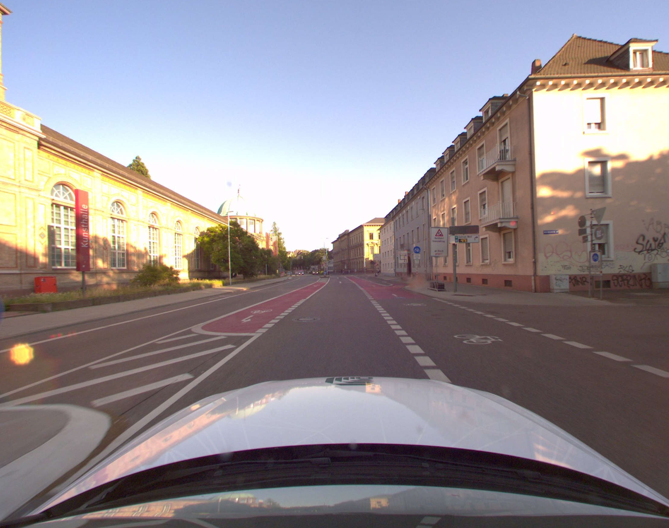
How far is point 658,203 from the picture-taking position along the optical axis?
49.2ft

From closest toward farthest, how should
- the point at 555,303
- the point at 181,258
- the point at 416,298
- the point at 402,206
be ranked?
the point at 555,303, the point at 416,298, the point at 181,258, the point at 402,206

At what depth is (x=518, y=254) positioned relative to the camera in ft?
56.1

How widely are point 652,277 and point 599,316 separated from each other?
11111mm

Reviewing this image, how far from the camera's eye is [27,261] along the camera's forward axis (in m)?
16.9

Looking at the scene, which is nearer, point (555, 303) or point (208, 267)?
point (555, 303)

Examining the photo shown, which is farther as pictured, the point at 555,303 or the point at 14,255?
the point at 14,255

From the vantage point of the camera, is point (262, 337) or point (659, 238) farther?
point (659, 238)

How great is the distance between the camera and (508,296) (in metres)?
14.6

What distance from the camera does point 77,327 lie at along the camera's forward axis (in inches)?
384

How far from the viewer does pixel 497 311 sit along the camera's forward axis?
9.72m

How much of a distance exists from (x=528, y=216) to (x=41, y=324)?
22.1 m

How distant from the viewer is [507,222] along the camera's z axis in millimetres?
17058

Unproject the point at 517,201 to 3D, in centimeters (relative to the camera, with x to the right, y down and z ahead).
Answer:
(1096, -369, 1706)

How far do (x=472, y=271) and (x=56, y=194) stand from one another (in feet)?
99.7

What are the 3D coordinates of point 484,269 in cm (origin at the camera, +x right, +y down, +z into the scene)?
(1123, 44, 2131)

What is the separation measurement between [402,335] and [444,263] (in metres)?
25.5

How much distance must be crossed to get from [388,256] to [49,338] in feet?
192

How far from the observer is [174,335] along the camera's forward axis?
24.6 ft

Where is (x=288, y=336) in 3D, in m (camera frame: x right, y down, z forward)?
(-1.03, 1.63, 6.65)

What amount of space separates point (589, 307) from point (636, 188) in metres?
9.75

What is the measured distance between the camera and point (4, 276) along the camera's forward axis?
15802 millimetres

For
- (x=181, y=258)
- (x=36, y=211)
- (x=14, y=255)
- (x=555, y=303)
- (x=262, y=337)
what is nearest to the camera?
(x=262, y=337)
